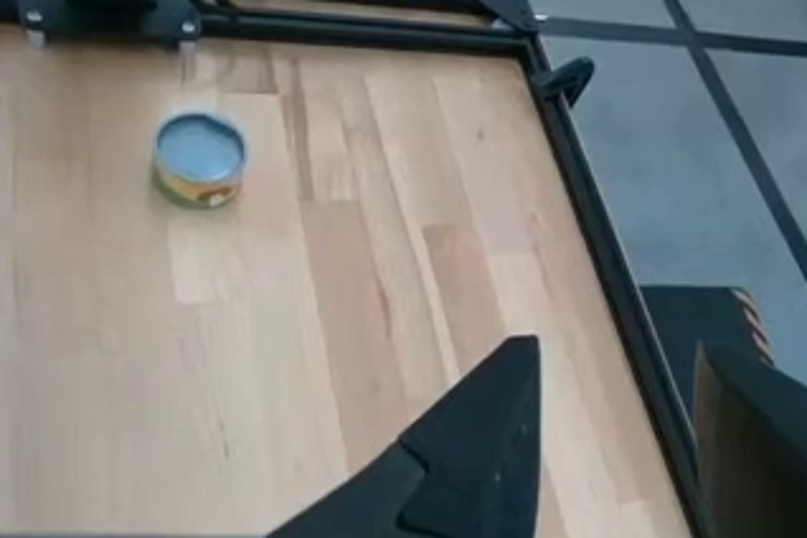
Q: How much is the width of the yellow-labelled can?
a: 12.6 centimetres
b: 26.1 centimetres
c: 6.1 centimetres
d: 54.1 centimetres
A: c
